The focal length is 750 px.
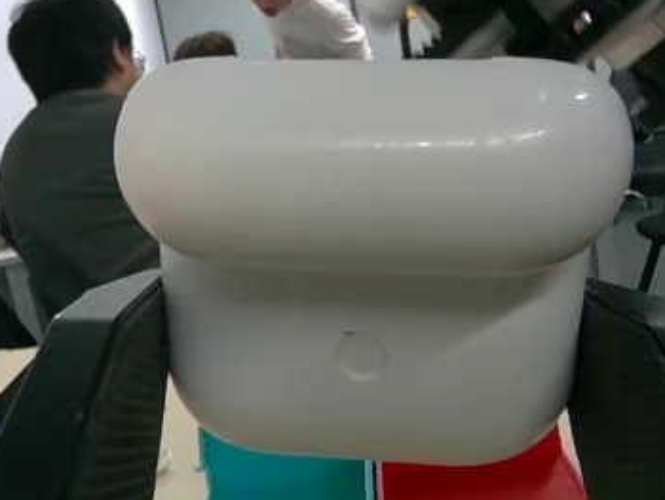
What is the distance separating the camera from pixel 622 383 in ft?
0.273

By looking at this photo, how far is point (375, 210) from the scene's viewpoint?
0.075 metres

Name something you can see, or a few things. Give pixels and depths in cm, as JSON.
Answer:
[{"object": "white case", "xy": [371, 269], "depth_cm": 8.1}]

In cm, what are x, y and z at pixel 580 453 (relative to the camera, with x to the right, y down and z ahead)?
(3.1, 2.6, 9.4)

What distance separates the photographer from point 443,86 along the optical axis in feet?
0.260

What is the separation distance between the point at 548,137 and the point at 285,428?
4.7 centimetres

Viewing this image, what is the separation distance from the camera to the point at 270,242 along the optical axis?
7.9 centimetres

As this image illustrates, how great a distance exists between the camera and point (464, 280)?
0.084 m

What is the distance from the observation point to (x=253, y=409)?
9.3cm

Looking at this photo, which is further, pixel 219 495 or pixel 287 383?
pixel 219 495

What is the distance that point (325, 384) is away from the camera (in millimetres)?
90

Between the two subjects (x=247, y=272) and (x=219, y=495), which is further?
(x=219, y=495)

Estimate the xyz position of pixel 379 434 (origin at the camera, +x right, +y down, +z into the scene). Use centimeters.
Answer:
(0.6, 2.3, 9.2)

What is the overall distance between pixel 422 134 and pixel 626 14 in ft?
0.442

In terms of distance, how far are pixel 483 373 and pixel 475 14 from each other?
0.396ft

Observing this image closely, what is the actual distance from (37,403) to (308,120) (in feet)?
0.127

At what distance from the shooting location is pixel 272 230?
7.8cm
